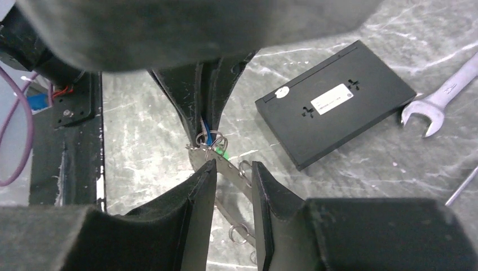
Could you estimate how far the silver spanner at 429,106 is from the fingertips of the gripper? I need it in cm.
26.2

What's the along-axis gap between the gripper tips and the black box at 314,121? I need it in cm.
11.4

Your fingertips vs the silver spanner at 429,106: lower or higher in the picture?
lower

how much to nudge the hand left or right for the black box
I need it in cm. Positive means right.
8.8

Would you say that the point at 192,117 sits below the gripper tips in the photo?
no

